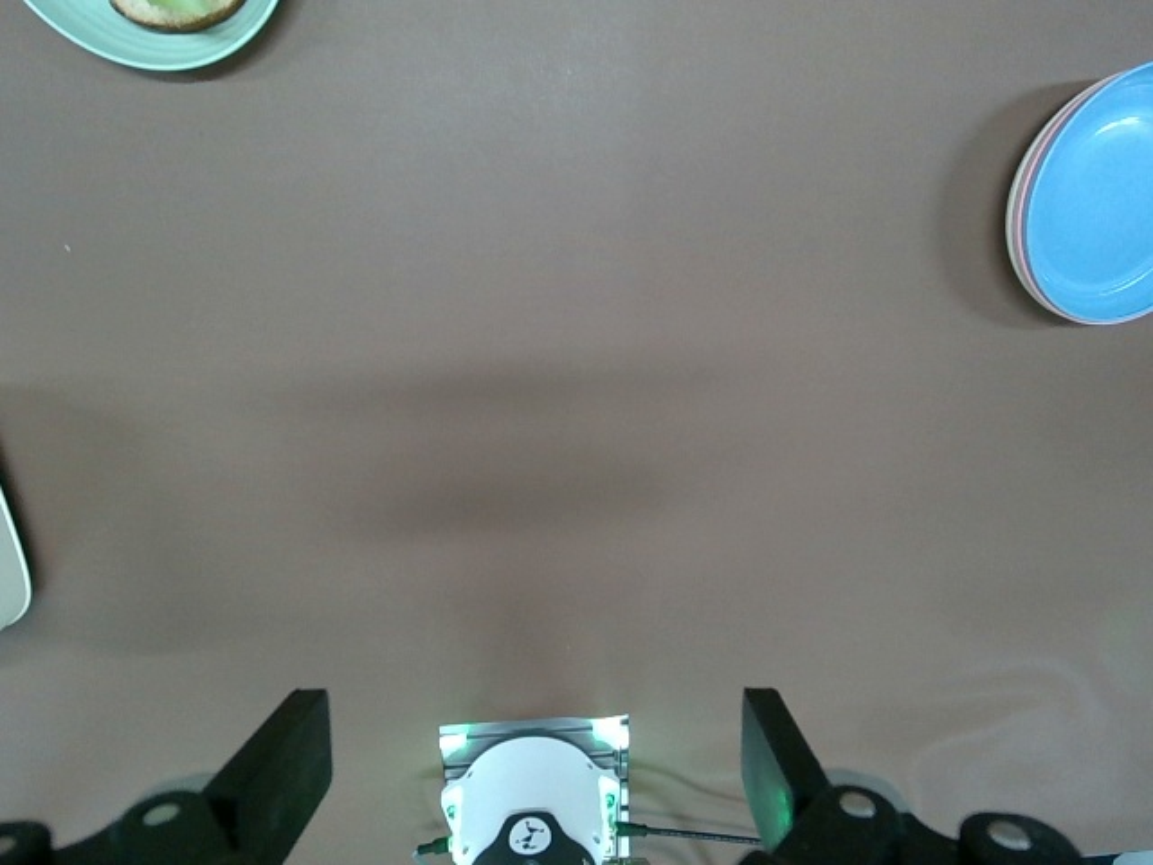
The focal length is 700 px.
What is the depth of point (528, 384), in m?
0.597
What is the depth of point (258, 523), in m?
0.618
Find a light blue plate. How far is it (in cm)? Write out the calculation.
Pixel: (1090, 197)
Edge pixels: (1088, 100), (1088, 323)
Span in the image = 323 − 100 = 223 px
Real span ≈ 18.0 cm
Distance from the camera = focal length × real span ÷ span in the image = 700 × 18.0 ÷ 223 = 56.5 cm
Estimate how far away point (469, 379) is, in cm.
59.1
